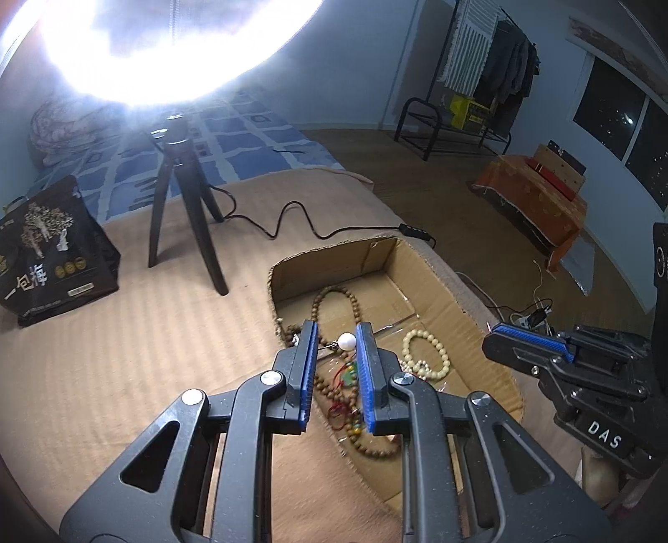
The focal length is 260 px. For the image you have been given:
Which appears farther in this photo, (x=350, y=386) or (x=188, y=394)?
(x=350, y=386)

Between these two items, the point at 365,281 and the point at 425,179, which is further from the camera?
the point at 425,179

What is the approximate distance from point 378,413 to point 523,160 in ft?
6.539

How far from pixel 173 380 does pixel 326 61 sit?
1.770m

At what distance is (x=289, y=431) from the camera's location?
0.066 m

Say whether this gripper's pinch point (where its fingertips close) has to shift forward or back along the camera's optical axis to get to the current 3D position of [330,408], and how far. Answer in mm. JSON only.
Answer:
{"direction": "forward", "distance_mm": 81}

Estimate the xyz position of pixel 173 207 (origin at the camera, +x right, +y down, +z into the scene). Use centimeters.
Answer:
(-26.8, -9.4, 36.3)

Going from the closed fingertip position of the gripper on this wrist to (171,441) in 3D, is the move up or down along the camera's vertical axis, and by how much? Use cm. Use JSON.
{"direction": "down", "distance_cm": 1.8}

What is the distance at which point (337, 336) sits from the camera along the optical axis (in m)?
0.266

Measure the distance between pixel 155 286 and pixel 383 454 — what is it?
1.043ft

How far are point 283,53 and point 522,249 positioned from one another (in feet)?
5.722

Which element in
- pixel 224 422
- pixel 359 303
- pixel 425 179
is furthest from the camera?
pixel 425 179

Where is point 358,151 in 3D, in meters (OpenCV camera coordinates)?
(0.150, -0.689, 1.476)

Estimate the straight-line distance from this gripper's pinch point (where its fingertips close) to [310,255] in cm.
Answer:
14.1

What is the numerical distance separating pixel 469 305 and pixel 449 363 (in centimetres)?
12.3

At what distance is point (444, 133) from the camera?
205.0 cm

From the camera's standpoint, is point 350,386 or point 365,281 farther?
point 365,281

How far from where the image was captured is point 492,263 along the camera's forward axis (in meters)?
0.968

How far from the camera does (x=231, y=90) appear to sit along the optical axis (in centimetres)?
108.7

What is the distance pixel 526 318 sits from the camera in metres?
0.727

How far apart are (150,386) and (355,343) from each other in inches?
8.80

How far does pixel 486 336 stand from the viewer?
0.129m

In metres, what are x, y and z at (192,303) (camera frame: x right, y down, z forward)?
(-0.166, 0.046, 0.267)

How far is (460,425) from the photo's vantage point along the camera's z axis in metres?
0.063

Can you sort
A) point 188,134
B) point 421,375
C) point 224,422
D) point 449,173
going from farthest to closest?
point 449,173
point 421,375
point 188,134
point 224,422

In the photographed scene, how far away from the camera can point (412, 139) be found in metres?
1.837

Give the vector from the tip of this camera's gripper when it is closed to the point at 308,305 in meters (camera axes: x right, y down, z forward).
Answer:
(-0.029, 0.012, 0.154)
